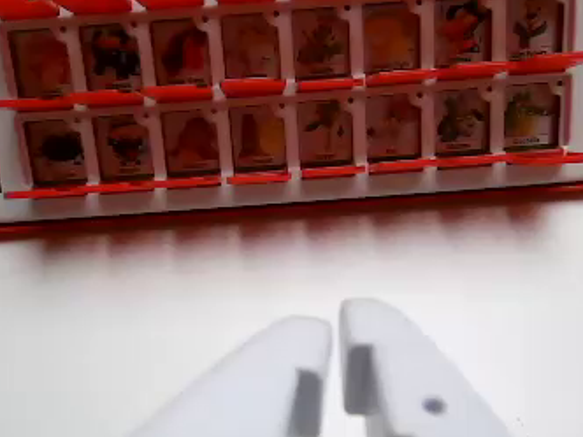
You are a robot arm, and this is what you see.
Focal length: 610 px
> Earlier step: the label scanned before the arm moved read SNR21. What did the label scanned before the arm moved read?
The scanned label read SNR21.
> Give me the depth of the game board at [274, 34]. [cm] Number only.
27.6
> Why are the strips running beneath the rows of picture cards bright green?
The strips beneath the picture cards are red, not green.
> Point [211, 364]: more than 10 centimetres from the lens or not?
yes
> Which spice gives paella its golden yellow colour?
Saffron
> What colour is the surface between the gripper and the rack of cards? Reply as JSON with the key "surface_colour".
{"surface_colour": "white"}
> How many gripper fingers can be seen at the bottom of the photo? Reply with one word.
Two
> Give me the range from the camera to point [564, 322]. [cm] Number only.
25.3
